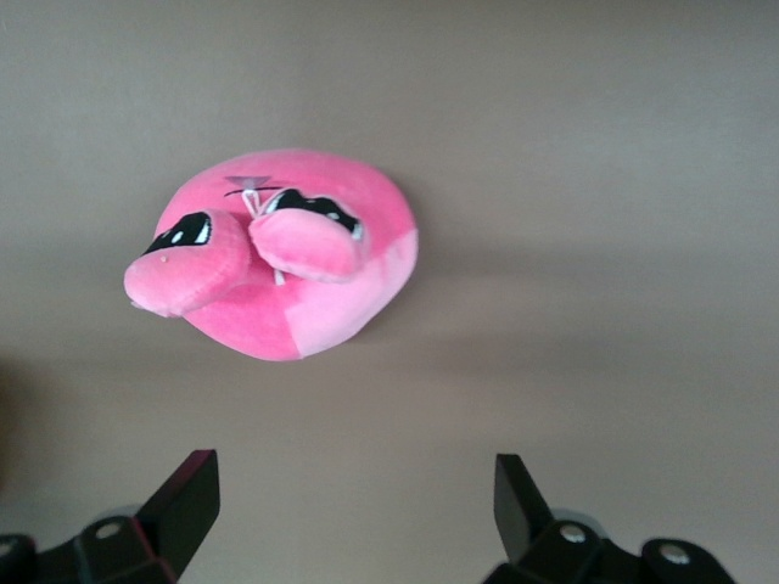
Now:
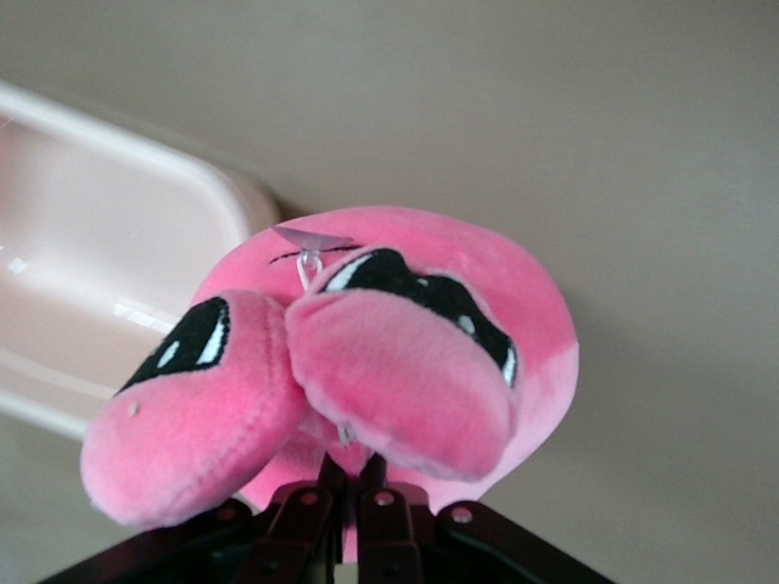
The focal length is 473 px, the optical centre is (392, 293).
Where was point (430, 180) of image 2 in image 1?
[89, 293]
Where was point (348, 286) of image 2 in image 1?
moved
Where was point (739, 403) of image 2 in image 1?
[492, 386]
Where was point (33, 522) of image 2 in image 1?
out of view
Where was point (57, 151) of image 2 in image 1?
out of view
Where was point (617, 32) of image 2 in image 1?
[183, 97]
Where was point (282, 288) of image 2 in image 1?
moved
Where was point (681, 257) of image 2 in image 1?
hidden
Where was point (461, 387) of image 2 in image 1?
moved
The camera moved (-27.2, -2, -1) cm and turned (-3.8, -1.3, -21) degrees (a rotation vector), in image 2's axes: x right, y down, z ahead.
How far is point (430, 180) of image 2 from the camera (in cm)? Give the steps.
Match in image 1: (89, 293)
Lens distortion: small
Corrected for the turn = (89, 293) rotated by (3.8, 1.3, 21) degrees = (126, 156)
Disparity in x = 126 - 430 = -304 px
Pixels from centre = 126 - 392 = -266 px
Depth = (focal length * move right - pixels from centre * move ahead) / disparity = (473 * (-27.2) - (-266) * (-1)) / (-304) = (-12865.6 - 266) / (-304) = -13131.6 / (-304) = 43.2 cm
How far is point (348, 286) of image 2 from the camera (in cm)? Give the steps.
Match in image 1: it moved, so can't triangulate
Depth ~ 13.7 cm
